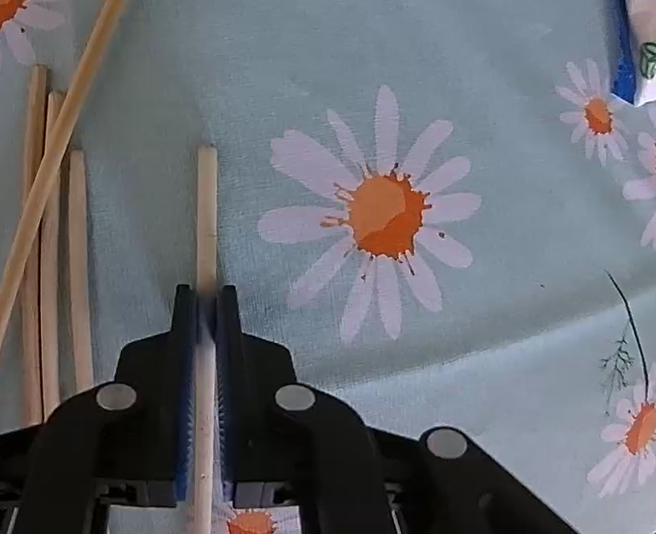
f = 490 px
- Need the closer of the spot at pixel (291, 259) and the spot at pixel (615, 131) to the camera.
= spot at pixel (291, 259)
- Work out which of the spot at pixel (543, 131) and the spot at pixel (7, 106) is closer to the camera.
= spot at pixel (7, 106)
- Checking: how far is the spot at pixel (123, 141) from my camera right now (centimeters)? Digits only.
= 12.0
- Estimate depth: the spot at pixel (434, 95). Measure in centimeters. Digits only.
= 13.9
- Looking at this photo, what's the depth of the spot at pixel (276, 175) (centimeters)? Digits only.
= 13.1
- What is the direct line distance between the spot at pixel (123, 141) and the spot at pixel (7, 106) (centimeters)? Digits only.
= 3.7
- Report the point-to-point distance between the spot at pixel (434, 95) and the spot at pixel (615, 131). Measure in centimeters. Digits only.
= 7.9
